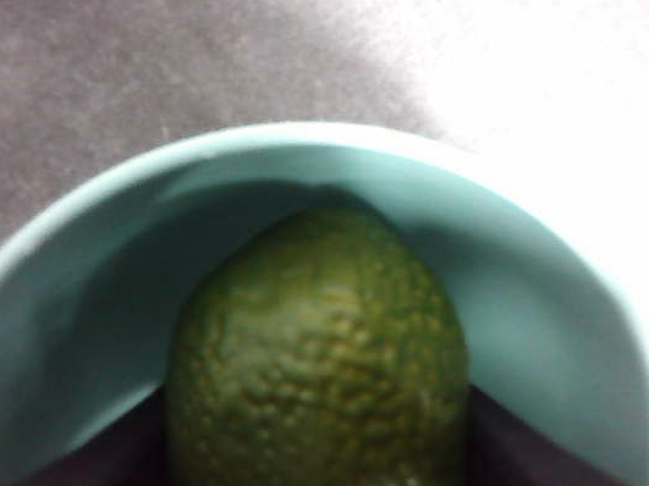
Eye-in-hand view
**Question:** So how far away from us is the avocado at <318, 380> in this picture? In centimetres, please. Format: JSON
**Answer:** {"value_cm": 7.9}

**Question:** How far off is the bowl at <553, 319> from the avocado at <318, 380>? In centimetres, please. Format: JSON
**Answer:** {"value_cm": 4.8}

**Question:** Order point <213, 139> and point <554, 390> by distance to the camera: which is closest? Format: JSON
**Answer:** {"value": "point <213, 139>"}

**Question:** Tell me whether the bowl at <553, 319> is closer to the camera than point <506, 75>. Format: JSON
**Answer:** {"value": true}

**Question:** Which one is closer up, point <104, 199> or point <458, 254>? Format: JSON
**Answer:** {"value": "point <104, 199>"}

